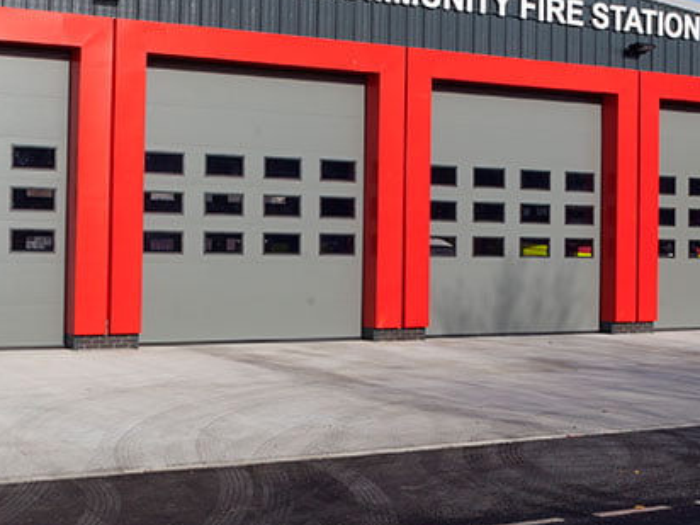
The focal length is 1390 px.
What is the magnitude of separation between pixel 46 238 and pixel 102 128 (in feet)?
6.01

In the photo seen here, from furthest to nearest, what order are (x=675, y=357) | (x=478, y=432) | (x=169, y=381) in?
(x=675, y=357) → (x=169, y=381) → (x=478, y=432)

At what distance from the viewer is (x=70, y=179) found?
21.7 m

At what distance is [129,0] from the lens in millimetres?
21968

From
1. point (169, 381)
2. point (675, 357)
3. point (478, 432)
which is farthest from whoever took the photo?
point (675, 357)

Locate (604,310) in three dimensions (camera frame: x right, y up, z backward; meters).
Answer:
(4.74, -0.89, -25.74)

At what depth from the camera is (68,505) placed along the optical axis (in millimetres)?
10072

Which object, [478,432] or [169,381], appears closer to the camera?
[478,432]

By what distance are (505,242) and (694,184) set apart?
4519 mm

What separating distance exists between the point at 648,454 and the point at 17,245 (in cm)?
1227

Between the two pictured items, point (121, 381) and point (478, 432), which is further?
point (121, 381)

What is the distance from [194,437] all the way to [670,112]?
1597 cm

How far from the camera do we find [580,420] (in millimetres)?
14166

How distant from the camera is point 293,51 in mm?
22818

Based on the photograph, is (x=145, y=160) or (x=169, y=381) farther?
(x=145, y=160)

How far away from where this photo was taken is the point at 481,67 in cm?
2422

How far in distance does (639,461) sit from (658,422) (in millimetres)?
2563

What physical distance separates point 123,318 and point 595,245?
895cm

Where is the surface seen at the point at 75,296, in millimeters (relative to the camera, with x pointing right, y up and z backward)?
(-3940, -500, -21386)

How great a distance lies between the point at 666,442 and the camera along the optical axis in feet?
41.4

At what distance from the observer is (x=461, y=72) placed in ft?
78.9

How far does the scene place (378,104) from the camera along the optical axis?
23.4 metres

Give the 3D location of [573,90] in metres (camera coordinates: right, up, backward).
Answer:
(4.07, 3.15, -25.22)
